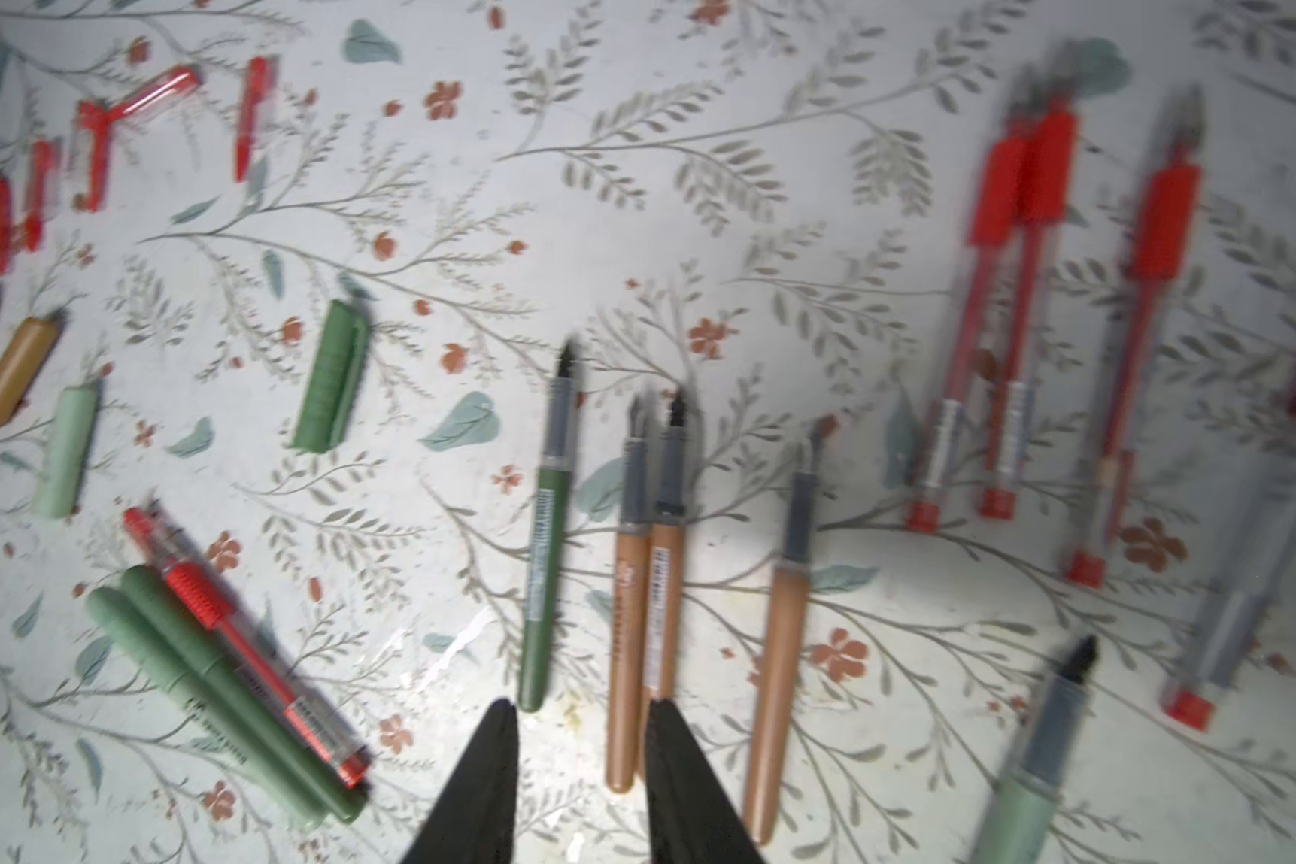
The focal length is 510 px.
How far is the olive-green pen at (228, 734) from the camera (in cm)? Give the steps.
True size ≈ 13.6 cm
Edges: (93, 591), (315, 826)
Apparent size = √((315 − 93)² + (826 − 591)²) = 323 px
Distance from the camera = focal length × true size ÷ apparent size = 510 × 13.6 ÷ 323 = 21.5 cm
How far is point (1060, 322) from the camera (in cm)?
15.3
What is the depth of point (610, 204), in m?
0.188
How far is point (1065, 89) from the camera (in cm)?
15.7
